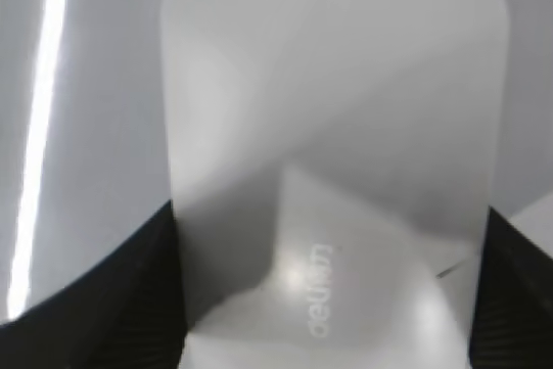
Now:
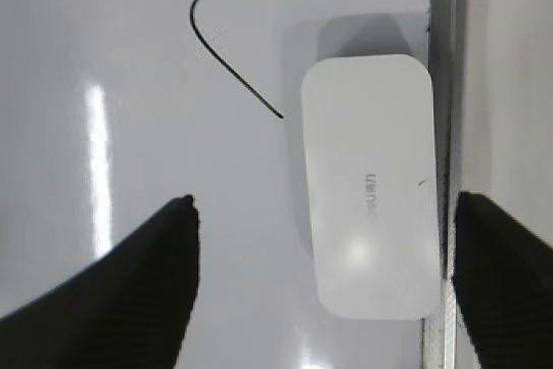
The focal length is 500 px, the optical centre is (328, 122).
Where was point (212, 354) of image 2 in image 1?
out of view
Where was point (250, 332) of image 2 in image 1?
out of view
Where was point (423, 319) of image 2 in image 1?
out of view
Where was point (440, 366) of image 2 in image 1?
out of view
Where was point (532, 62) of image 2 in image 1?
out of view
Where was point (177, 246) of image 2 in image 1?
on the gripper
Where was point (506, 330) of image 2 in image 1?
on the gripper
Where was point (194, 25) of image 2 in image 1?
out of view
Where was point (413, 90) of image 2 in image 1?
out of view
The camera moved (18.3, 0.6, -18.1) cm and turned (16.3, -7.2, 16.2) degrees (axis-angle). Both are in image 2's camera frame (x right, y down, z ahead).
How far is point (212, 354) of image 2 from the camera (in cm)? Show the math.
Same point in image 1: out of view, so can't triangulate
Depth ≈ 30.5 cm
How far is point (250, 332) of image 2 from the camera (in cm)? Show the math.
Same point in image 1: out of view, so can't triangulate
Depth ≈ 29.8 cm
